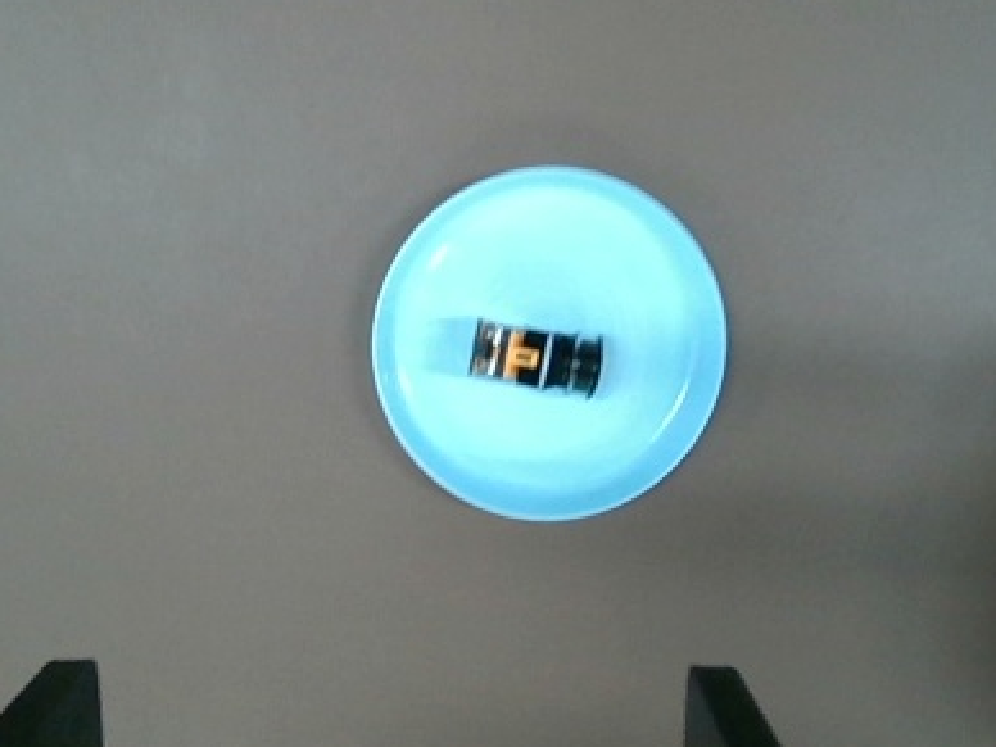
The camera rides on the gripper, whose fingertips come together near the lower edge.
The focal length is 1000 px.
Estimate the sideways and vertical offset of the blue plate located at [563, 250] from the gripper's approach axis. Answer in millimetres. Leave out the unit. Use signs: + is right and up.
68, 80

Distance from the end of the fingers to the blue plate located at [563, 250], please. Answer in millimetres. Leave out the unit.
393

